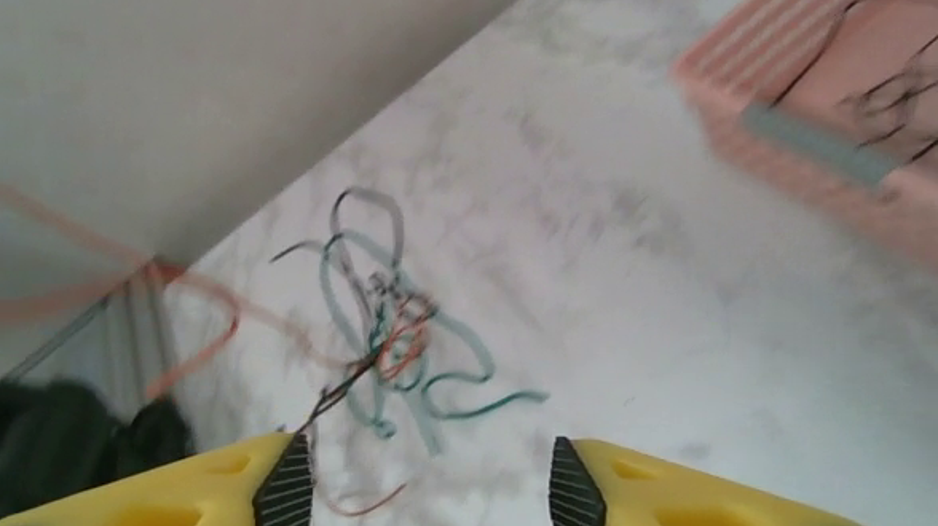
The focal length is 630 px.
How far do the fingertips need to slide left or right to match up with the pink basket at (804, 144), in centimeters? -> right 18 cm
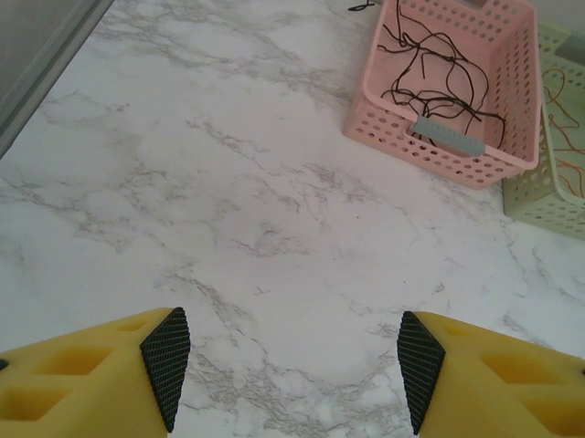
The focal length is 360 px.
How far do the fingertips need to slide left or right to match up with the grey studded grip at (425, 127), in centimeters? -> right 13 cm
